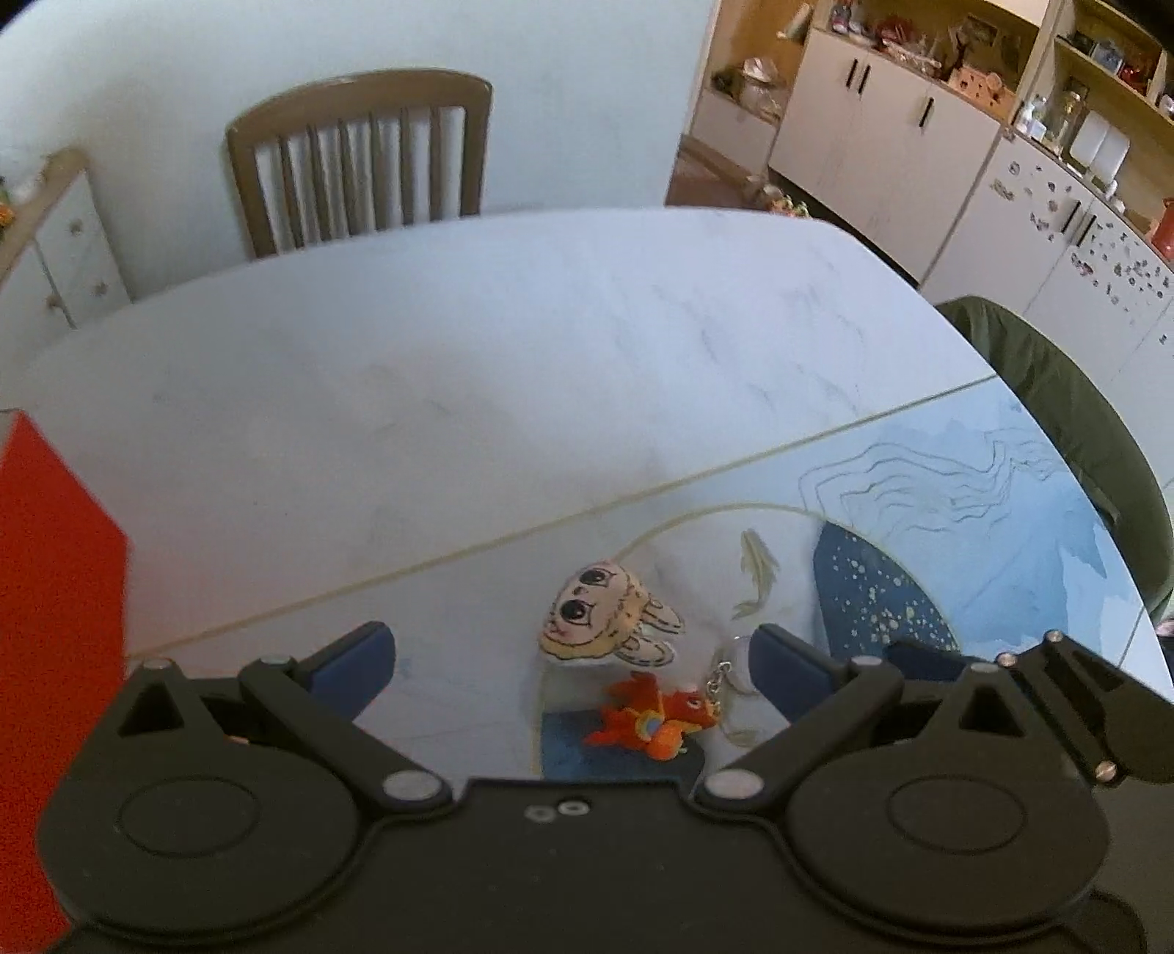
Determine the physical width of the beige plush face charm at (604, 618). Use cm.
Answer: approx. 4.6 cm
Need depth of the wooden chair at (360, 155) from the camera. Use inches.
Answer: approx. 29.3 in
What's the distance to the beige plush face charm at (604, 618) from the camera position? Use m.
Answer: approx. 0.205 m
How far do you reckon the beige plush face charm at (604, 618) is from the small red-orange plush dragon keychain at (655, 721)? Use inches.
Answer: approx. 1.8 in
